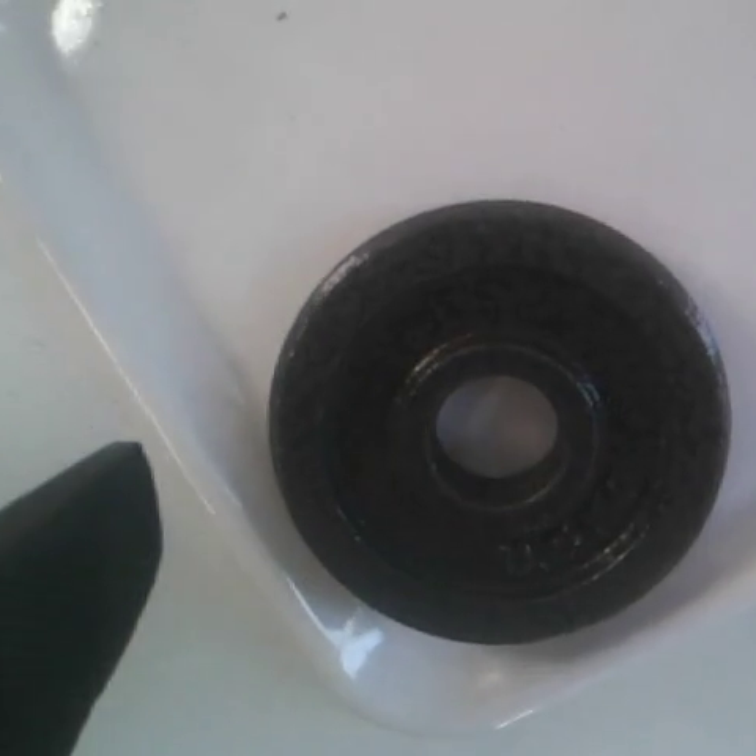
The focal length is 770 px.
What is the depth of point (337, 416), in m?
0.158
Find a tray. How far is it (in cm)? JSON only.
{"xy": [446, 128], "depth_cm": 17.4}
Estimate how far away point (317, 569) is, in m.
0.185
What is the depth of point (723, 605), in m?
0.188
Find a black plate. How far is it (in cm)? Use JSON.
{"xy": [367, 427], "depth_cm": 16.0}
